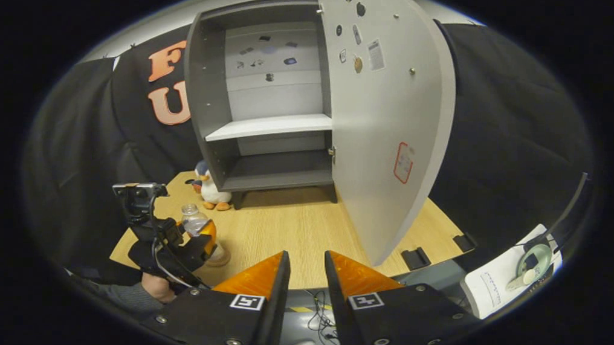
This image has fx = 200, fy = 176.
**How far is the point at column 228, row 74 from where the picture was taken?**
about 67.9 cm

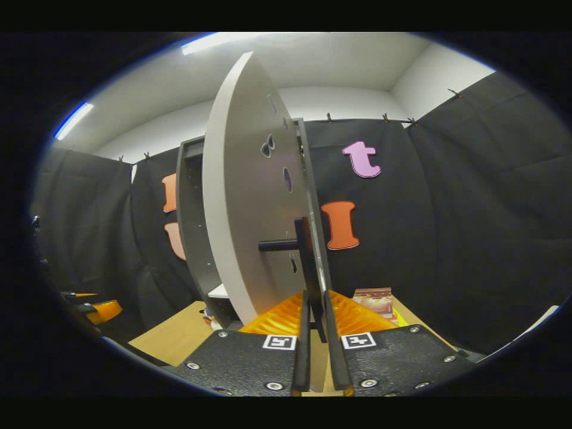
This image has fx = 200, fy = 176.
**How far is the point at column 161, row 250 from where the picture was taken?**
about 89.7 cm

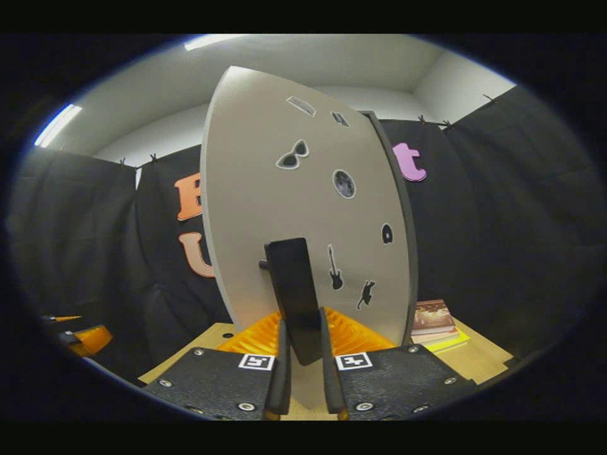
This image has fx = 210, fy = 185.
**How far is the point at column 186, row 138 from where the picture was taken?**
about 112.3 cm

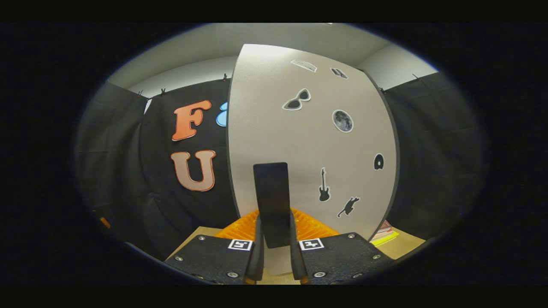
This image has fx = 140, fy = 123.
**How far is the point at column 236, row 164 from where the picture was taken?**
about 17.1 cm

